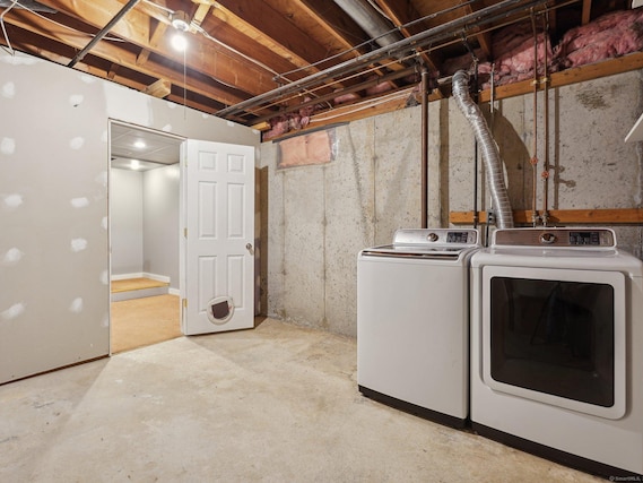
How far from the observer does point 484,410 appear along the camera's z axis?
5.70 feet

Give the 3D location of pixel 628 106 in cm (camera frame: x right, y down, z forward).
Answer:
(201, -88, 216)

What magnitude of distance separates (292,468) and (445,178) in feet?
7.90

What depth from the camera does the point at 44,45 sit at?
2.59 m

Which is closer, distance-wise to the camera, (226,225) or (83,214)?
(83,214)

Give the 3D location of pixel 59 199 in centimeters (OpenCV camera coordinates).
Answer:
(-207, -33, 239)

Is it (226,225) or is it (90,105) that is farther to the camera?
(226,225)

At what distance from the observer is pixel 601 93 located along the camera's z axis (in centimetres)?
223

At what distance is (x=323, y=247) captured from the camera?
11.4ft

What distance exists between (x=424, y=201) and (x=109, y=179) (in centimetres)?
274

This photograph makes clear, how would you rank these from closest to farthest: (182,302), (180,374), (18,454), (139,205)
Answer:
(18,454), (180,374), (182,302), (139,205)

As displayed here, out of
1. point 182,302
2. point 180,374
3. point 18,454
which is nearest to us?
point 18,454

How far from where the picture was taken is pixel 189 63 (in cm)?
278

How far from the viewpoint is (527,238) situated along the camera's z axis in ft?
6.48

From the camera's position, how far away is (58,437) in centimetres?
162

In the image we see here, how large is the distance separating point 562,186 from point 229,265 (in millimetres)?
3013

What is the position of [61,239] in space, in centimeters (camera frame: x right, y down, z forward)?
(-207, -2, 241)

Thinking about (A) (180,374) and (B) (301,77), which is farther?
(B) (301,77)

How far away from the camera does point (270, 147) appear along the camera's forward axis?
3.90 m

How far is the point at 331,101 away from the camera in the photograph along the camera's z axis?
3.55m

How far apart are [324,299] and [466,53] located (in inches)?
105

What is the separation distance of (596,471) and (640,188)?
173cm

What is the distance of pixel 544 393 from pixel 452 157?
186 centimetres
